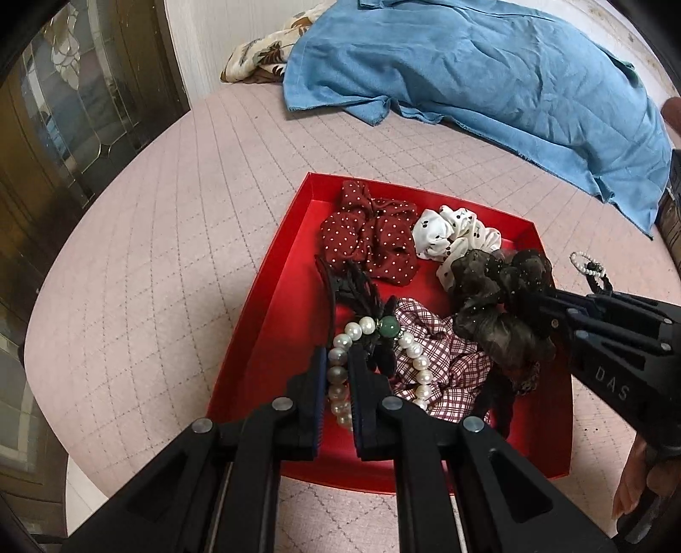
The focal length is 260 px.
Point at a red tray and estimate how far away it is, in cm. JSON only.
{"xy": [282, 321], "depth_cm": 18.2}
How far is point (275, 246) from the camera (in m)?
0.18
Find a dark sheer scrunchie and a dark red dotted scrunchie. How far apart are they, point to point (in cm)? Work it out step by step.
Dark sheer scrunchie: pixel (488, 281), depth ≈ 15.0 cm
Dark red dotted scrunchie: pixel (370, 231), depth ≈ 20.0 cm
Difference in the image plane ≈ 8.3 cm
Depth difference = 20.0 - 15.0 = 5.0 cm
Total distance = √(difference in the image plane² + depth difference²) = √(8.3² + 5.0²) = 9.7 cm
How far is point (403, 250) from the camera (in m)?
0.19
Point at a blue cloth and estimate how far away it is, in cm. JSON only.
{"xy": [360, 64], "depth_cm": 35.0}
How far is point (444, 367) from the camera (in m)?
0.14
